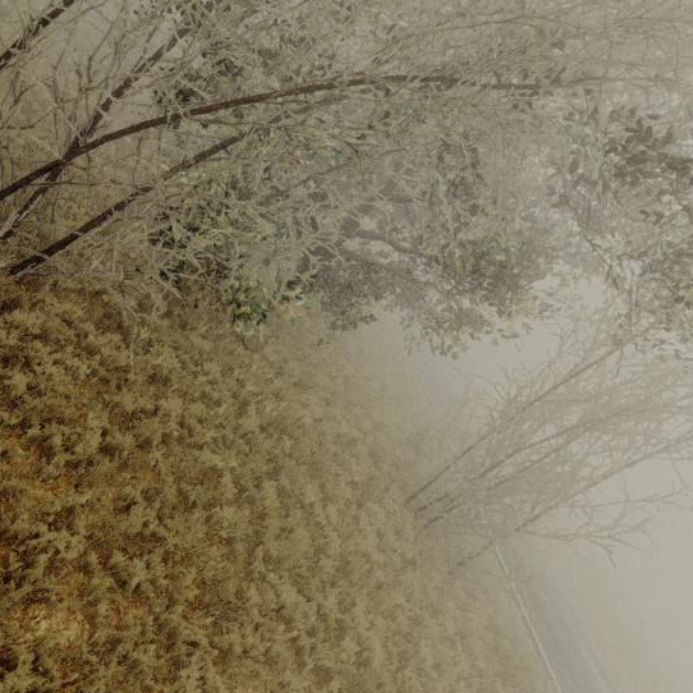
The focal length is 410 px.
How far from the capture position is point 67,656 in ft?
14.1

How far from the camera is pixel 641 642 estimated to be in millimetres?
27803

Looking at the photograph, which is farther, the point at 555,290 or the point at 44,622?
the point at 555,290

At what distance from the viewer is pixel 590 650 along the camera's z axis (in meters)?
18.6

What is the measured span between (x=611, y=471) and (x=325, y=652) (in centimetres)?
852

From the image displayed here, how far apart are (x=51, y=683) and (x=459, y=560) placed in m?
11.9

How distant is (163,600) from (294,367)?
740 centimetres

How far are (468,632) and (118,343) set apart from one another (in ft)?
37.2

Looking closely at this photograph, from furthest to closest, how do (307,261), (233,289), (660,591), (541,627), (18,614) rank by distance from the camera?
(660,591) → (541,627) → (307,261) → (233,289) → (18,614)

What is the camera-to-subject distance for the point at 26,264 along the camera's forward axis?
623 cm

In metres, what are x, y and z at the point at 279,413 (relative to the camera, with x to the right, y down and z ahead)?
(-1.72, 1.66, 10.31)

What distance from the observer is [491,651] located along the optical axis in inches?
477

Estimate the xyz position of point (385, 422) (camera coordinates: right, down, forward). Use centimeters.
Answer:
(143, 285, 1593)

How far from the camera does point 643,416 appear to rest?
1139 centimetres

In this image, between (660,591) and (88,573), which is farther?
(660,591)

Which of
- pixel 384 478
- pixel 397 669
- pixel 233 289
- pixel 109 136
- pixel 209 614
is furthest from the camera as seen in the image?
pixel 384 478

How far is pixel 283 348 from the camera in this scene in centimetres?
1282

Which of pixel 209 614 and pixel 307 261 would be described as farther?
pixel 307 261

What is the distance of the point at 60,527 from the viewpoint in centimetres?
508

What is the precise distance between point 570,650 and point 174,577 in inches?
669

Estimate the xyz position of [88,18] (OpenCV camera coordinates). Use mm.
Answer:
(-13081, -16643, 18997)

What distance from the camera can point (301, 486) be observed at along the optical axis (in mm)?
9064

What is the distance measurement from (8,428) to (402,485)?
10959 millimetres
